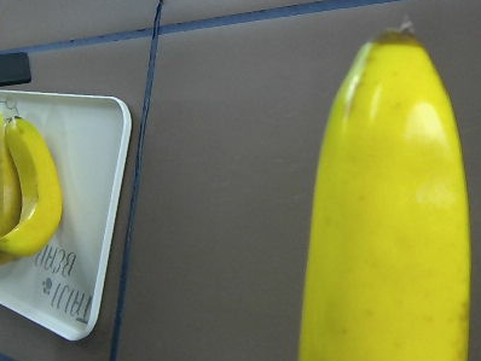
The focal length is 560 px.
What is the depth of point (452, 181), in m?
0.13
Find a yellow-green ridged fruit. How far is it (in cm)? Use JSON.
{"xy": [384, 329], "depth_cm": 11.7}
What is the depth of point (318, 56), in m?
0.49
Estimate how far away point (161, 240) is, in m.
0.56
